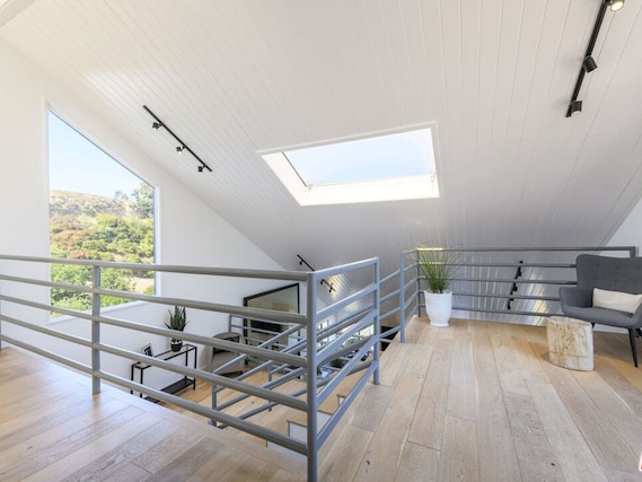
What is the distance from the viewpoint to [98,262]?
1.82 m

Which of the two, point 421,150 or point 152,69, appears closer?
point 152,69

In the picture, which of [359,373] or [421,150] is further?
[421,150]

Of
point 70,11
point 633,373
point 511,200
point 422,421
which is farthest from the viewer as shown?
point 511,200

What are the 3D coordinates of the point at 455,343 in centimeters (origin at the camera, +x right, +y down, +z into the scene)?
(128, 97, 277)

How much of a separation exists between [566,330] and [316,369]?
7.06 feet

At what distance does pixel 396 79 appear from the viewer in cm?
226

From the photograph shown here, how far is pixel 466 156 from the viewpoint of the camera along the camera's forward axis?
9.27ft

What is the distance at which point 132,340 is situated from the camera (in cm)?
376

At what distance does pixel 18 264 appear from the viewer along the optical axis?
2.85 meters

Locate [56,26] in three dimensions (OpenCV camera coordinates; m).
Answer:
(-2.28, -1.85, 2.66)

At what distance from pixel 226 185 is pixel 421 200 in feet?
8.66

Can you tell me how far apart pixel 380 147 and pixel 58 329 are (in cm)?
398

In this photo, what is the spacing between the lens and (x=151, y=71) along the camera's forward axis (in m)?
2.75

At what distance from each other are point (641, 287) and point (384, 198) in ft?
8.37

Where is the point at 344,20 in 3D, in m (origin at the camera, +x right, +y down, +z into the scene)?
(0.16, -1.47, 1.97)

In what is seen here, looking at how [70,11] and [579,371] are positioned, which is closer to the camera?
[579,371]

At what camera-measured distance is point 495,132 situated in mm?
2511

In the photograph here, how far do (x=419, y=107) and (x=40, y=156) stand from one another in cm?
365

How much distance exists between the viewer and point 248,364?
5399 mm

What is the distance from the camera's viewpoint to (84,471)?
1291mm

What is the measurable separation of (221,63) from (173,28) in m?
0.39

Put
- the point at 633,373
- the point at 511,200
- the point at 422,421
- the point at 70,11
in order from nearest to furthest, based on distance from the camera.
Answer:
the point at 422,421 < the point at 633,373 < the point at 70,11 < the point at 511,200
